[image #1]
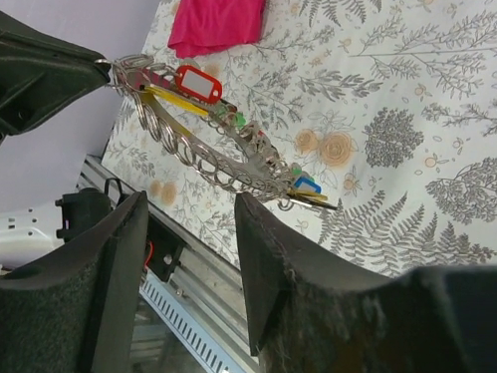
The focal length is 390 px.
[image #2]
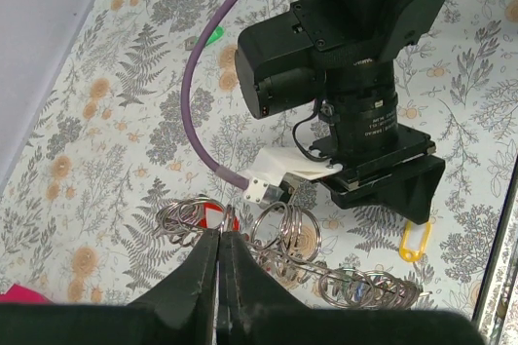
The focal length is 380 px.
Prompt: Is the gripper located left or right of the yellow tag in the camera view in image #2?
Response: left

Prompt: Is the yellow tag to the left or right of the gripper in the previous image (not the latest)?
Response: left

